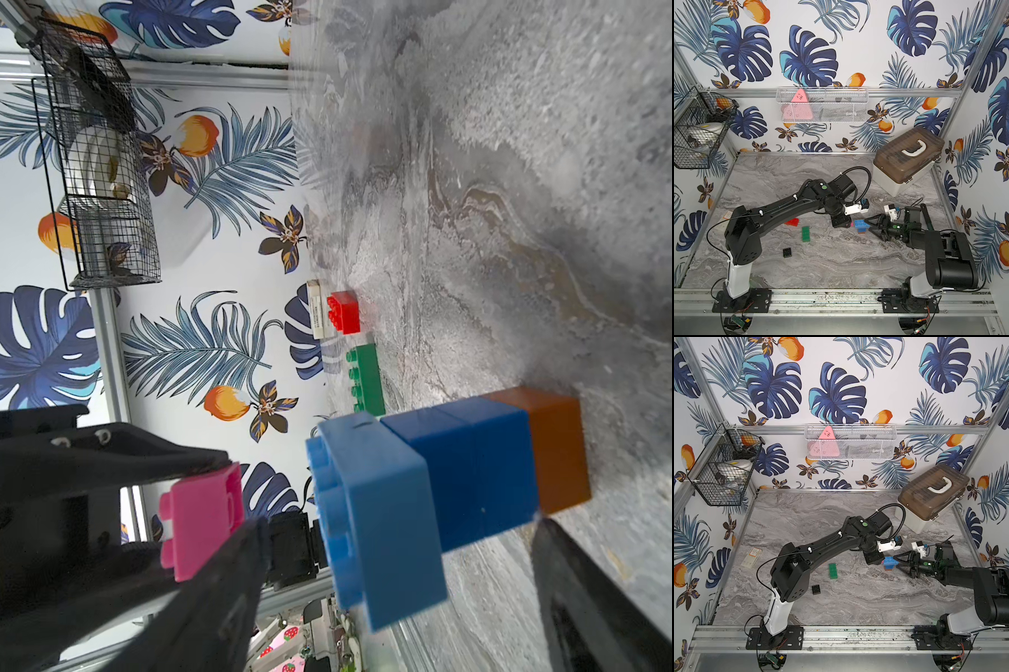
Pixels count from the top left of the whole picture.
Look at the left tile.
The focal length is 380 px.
distance from camera to the orange brick at pixel (557, 448)? A rough figure will do. Answer in a sentence. Answer: The orange brick at pixel (557, 448) sits 108 mm from the camera.
Depth check: is the surface at (554, 274) in front of the surface at (262, 283) from the camera's point of view? Return a boolean. Answer: true
Does the surface at (505, 114) or the surface at (231, 473) sit farther from the camera? Answer in a sentence. Answer: Between the surface at (505, 114) and the surface at (231, 473), the one lying at greater depth is the surface at (231, 473).
Depth check: which is nearer the camera, the surface at (38, 482) or the surface at (30, 128)? Answer in a sentence. Answer: Of the surface at (38, 482) and the surface at (30, 128), the one in front from the camera's view is the surface at (38, 482).
Work out how far the surface at (148, 91) is from the camera's viewpoint. A rough figure will do. Answer in a sentence. Answer: As far as I can tell, the surface at (148, 91) is 786 mm from the camera.
